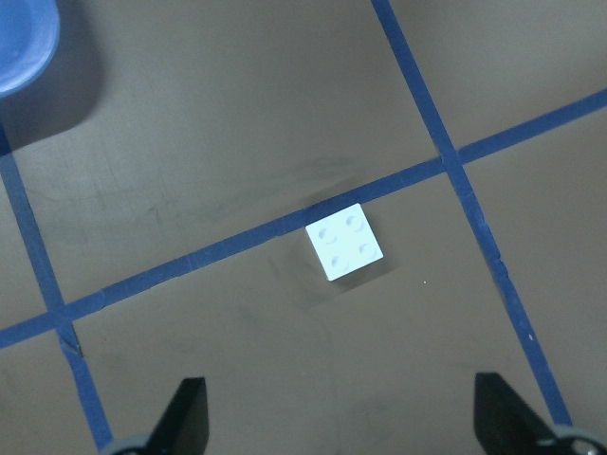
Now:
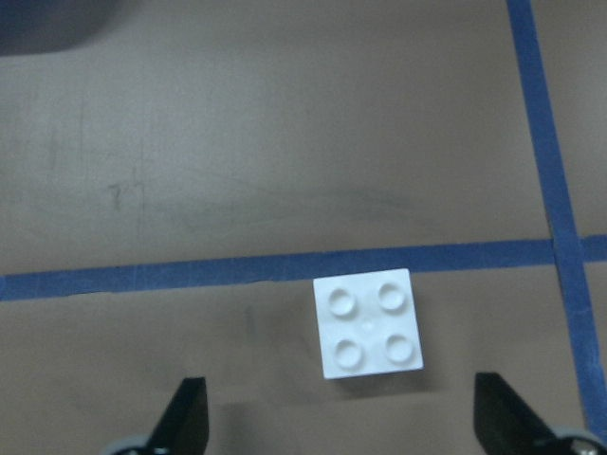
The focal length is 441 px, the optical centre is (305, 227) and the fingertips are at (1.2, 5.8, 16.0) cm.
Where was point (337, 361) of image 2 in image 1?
[334, 269]
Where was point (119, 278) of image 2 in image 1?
[180, 266]
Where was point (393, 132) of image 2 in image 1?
[323, 116]
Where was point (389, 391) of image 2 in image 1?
[368, 279]
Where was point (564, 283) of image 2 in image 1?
[454, 181]
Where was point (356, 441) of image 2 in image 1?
[358, 313]
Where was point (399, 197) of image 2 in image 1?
[340, 159]
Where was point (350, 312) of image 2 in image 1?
[333, 239]
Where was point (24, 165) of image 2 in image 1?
[84, 214]
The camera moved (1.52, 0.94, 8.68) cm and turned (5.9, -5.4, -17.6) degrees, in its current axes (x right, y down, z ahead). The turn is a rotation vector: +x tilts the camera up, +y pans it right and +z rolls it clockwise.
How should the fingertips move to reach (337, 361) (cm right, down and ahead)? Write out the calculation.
Same point in image 1: (334, 269)
Lens distortion: small
With the camera's turn undone = (334, 269) rotated by (-5.9, 5.4, 17.6) degrees = (355, 329)
Parallax in y = 329 − 361 = -32 px
Pixels from centre = 329 − 227 = 102 px
Depth = (focal length × move down − pixels from centre × move ahead) / parallax = (441 × 0.94 − 102 × 8.68) / (-32) = (414.54 − 885.36) / (-32) = -470.82 / (-32) = 14.7 cm
Right of the camera = (x − centre x) × depth / focal length = (337 − 305) × 14.7 / 441 = 1.1 cm
Down from the camera = (y − centre y) × depth / focal length = (361 − 227) × 14.7 / 441 = 4.5 cm
From the fingertips = (right, down, depth) − fingertips = (1.1, 4.5, 14.7) − (1.2, 5.8, 16.0) = (-0.1, -1.3, -1.3) cm
Between the fingers? maybe
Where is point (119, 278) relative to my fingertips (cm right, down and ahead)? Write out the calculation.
Same point in image 1: (180, 266)
Lens distortion: small
With the camera's turn undone = (180, 266) rotated by (-5.9, 5.4, 17.6) degrees = (210, 277)
Parallax in x = 210 − 119 = 91 px
Pixels from centre = 210 − 305 = -95 px
Depth = (focal length × move right − pixels from centre × move ahead) / parallax = (441 × 1.52 − (-95) × 8.68) / 91 = (670.32 − (-824.6)) / 91 = 1494.92 / 91 = 16.4 cm
Right of the camera = (x − centre x) × depth / focal length = (119 − 305) × 16.4 / 441 = -6.9 cm
Down from the camera = (y − centre y) × depth / focal length = (278 − 227) × 16.4 / 441 = 1.9 cm
From the fingertips = (right, down, depth) − fingertips = (-6.9, 1.9, 16.4) − (1.2, 5.8, 16.0) = (-8.1, -3.9, 0.4) cm
Between the fingers? no
